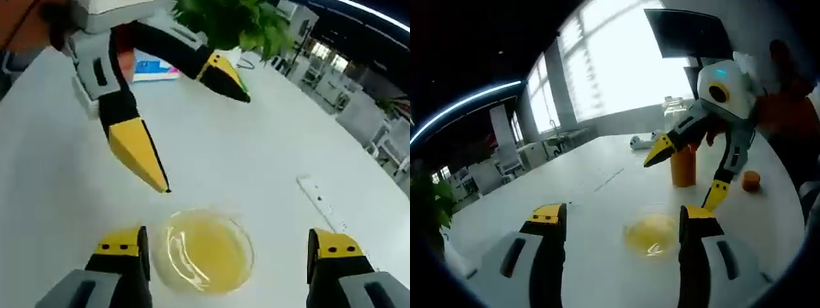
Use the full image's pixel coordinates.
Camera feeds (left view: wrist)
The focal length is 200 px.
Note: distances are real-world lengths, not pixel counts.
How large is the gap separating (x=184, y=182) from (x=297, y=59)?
467.4cm

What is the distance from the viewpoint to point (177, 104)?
0.419 metres

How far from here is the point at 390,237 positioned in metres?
0.300

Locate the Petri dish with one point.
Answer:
(204, 251)

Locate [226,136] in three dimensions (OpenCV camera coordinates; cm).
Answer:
(4.2, -3.3, 39.1)

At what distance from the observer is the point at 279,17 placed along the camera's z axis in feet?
1.333

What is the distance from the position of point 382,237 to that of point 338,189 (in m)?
0.170

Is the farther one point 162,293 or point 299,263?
point 299,263

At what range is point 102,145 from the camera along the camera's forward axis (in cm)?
26.7

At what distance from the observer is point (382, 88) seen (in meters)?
2.999

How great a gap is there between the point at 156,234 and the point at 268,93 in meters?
0.649

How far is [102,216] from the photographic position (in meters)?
0.195

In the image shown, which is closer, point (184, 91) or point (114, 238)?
point (114, 238)

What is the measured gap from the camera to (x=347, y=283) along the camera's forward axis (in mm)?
48

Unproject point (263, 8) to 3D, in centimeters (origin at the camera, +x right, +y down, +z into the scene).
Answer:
(13.1, -34.8, 38.0)

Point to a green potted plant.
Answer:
(225, 17)

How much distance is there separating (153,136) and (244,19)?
0.340 meters

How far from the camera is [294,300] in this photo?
17.7 centimetres

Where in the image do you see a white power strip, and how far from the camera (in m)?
(325,202), 0.335 m

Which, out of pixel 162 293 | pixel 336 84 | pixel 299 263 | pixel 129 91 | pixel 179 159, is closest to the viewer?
pixel 129 91
